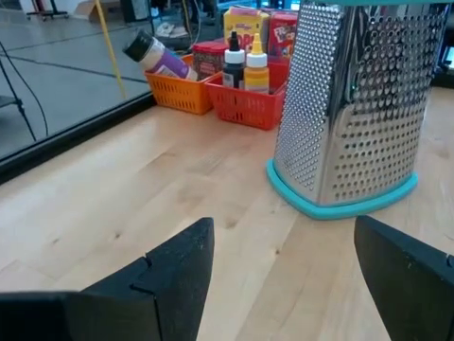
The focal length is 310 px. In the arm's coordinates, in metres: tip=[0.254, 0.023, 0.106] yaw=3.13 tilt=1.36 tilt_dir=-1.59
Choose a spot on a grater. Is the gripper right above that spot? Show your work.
Grater: at (340, 173)
Spot straight below the gripper: below the image
Error right in the image ≈ 0.070 m
Error up in the image ≈ 0.148 m
Image right, in the arm's axes = (cos(yaw), sin(yaw)) = (cos(3.13), sin(3.13)) = (-1.000, 0.012)
Image up, in the arm's axes = (-sin(yaw), cos(yaw)) = (-0.012, -1.000)
Move = error right × image right + error up × image up = 0.070 × (-1.000, 0.012) + 0.148 × (-0.012, -1.000) = (-0.072, -0.147) m
Goal = tip + move = (0.254, 0.023) + (-0.072, -0.147) = (0.182, -0.124) m
Distance to move = √((-0.072)² + (-0.147)²) = 0.164 m
Lined up (within 0.02 m)? 0.164 ≥ 0.02, so no
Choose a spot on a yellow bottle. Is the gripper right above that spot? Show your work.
Yellow bottle: at (256, 69)
Spot straight below the gripper: below the image
Error right in the image ≈ -0.006 m
Error up in the image ≈ 0.342 m
Image right, in the arm's axes = (cos(yaw), sin(yaw)) = (cos(3.13), sin(3.13)) = (-1.000, 0.012)
Image up, in the arm's axes = (-sin(yaw), cos(yaw)) = (-0.012, -1.000)
Move = error right × image right + error up × image up = -0.006 × (-1.000, 0.012) + 0.342 × (-0.012, -1.000) = (0.002, -0.342) m
Goal = tip + move = (0.254, 0.023) + (0.002, -0.342) = (0.256, -0.319) m
Distance to move = √(0.002² + (-0.342)²) = 0.342 m
Lined up (within 0.02 m)? 0.342 ≥ 0.02, so no
